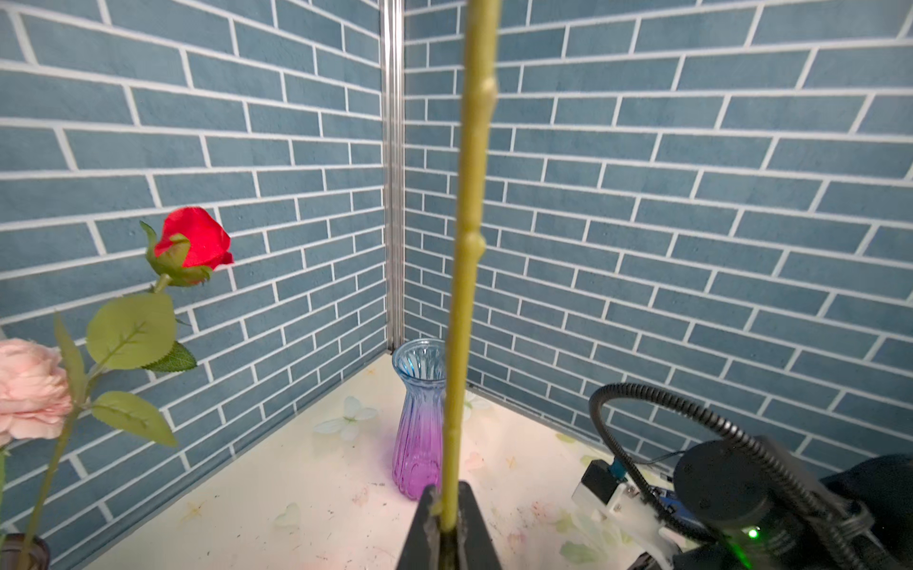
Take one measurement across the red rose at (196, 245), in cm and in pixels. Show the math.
True size ≈ 4.5 cm
Edge pixels: (189, 266), (209, 214)
Apparent size = √((209 − 189)² + (266 − 214)²) = 56 px
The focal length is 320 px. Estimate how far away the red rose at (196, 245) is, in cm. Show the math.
Depth = focal length × true size / apparent size = 320 × 4.5 / 56 = 25.7 cm
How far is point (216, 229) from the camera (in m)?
0.278
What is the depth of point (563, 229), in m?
0.566
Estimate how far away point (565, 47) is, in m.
0.475
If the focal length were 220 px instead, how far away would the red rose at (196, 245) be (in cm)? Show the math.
Depth = focal length × true size / apparent size = 220 × 4.5 / 56 = 17.7 cm
